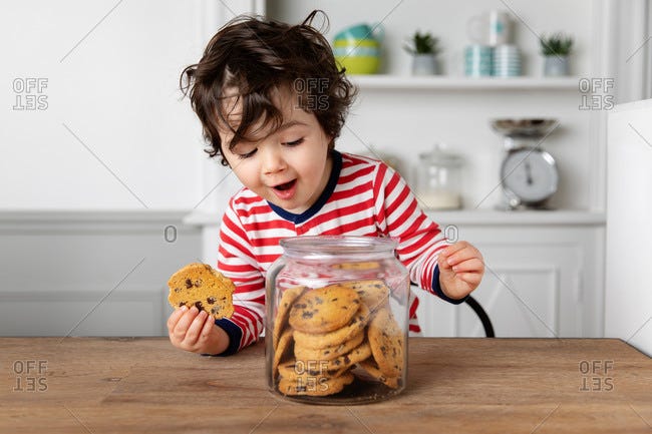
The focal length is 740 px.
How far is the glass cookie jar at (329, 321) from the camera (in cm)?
79.8
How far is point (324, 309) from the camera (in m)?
0.768
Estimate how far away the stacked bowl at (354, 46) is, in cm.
248.6
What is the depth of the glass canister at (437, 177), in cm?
259.8
